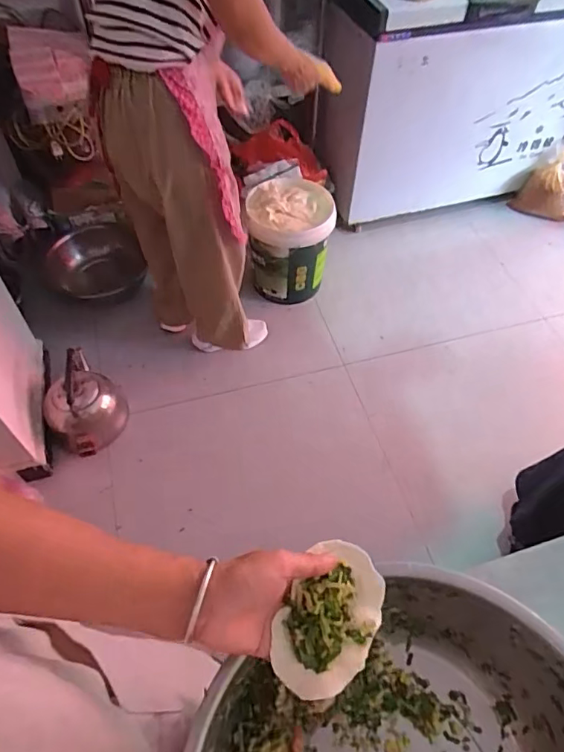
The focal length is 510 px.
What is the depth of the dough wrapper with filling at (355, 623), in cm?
43.1
